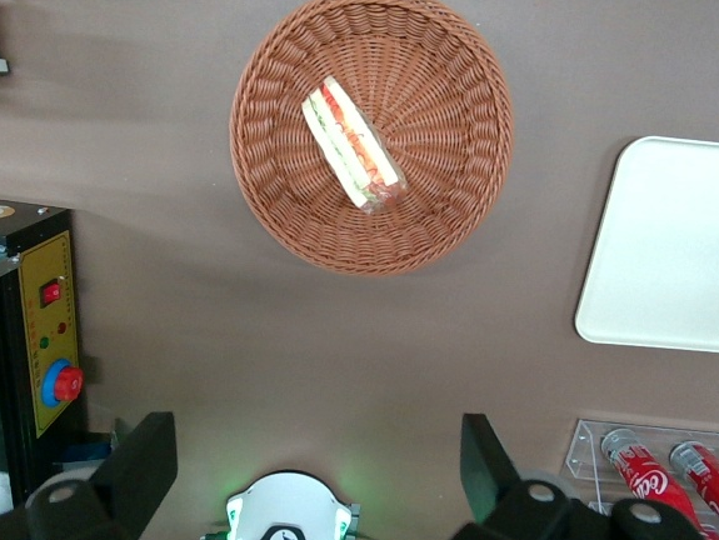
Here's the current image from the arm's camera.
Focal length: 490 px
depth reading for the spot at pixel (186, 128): 0.550 m
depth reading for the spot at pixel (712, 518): 0.635 m
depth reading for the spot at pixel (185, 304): 0.627 m
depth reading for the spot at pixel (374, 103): 0.529 m
